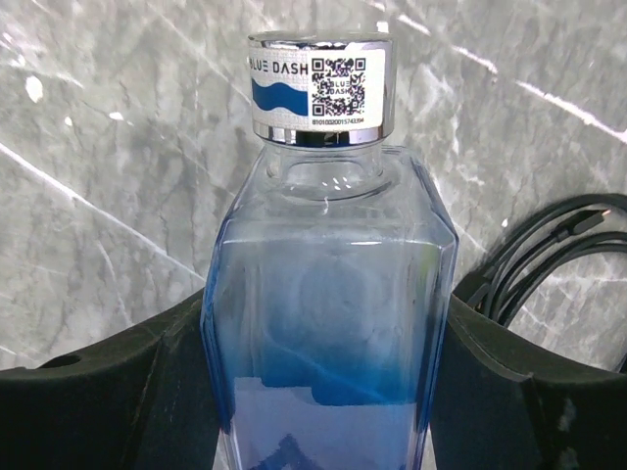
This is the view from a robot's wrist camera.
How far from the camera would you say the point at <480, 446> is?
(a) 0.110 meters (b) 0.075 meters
(b)
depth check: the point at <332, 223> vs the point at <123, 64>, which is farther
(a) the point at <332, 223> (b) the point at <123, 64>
(b)
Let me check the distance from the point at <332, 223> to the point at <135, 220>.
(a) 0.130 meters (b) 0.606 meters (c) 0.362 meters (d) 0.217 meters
(a)
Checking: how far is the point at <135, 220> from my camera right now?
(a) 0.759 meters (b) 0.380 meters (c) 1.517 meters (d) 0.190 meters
(d)
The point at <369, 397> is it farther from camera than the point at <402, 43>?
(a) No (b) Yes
(a)
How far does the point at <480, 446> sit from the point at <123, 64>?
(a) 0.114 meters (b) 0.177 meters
(b)
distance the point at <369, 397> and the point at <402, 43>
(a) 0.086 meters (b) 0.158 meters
(b)
